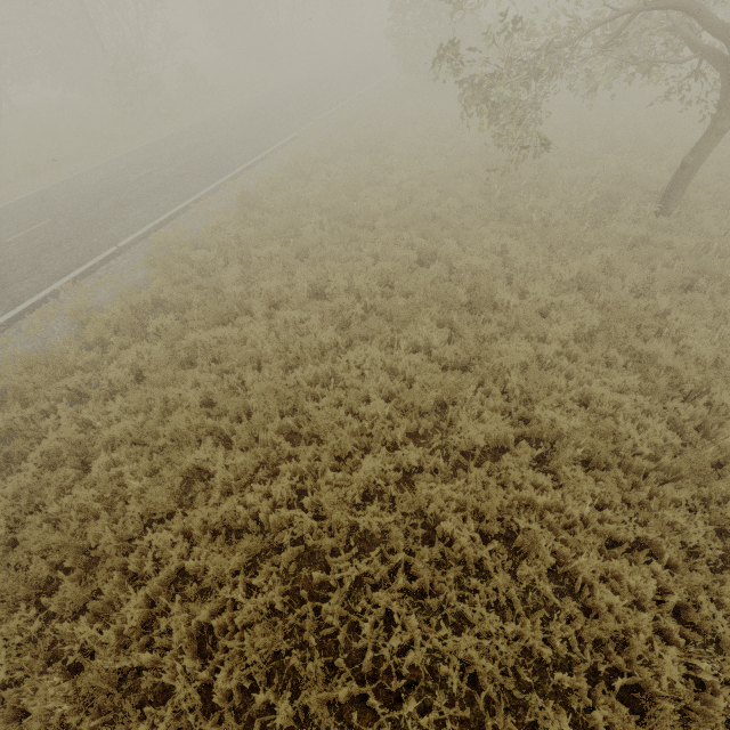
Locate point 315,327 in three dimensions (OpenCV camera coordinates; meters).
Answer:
(-1.02, -0.76, 7.52)

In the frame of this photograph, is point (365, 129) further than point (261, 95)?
No

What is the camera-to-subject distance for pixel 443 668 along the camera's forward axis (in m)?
3.84

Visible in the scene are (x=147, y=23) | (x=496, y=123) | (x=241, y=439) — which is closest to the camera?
(x=241, y=439)

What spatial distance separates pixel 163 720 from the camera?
3727 mm

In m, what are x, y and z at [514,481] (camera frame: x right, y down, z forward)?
(2.18, 1.70, 5.30)

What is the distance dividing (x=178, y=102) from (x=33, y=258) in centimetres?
1992

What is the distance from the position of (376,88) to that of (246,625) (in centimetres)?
2997

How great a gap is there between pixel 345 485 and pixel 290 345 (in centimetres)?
289

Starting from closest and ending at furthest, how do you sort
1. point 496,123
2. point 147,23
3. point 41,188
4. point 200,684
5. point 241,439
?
point 200,684, point 241,439, point 496,123, point 41,188, point 147,23

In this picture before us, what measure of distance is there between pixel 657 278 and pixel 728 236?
10.7ft

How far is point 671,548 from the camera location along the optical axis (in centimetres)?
453

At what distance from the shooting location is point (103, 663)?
3904mm

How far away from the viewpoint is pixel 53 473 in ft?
18.2

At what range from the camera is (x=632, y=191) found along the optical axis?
10773mm

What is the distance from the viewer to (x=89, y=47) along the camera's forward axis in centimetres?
2328

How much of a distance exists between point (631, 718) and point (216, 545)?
4835 mm

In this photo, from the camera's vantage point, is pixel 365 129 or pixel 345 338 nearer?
pixel 345 338

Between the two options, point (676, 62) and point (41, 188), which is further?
point (41, 188)

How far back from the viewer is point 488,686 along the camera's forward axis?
365cm

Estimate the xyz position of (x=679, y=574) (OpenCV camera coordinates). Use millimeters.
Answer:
(3521, 2345, 4090)

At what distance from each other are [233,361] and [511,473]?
5211mm

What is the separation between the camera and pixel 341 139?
1549 cm
